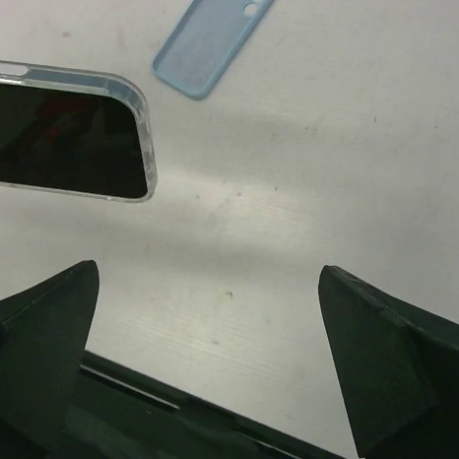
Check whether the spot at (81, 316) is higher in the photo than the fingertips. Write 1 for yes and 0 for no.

0.

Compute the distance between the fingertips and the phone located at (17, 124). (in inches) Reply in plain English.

Straight-line range from the fingertips to the phone located at (17, 124): 3.9 inches.

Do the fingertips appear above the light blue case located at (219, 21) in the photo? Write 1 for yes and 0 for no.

0.

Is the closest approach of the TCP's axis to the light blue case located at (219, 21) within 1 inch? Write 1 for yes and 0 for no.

0

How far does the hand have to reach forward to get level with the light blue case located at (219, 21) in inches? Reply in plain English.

The approach depth from the fingertips to the light blue case located at (219, 21) is about 14.1 inches.

